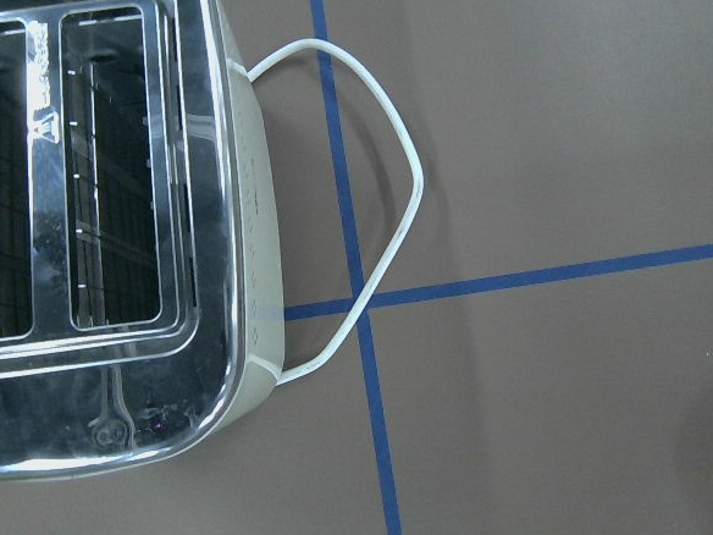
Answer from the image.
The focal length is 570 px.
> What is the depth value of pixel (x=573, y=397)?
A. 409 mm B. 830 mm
A.
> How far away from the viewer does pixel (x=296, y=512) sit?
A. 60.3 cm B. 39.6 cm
B.
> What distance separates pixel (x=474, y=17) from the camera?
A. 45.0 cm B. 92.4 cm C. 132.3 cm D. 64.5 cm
A.
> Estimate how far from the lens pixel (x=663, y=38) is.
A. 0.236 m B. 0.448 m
B.
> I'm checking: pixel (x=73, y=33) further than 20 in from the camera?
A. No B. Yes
A.
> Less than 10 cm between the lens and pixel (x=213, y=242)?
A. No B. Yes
A.
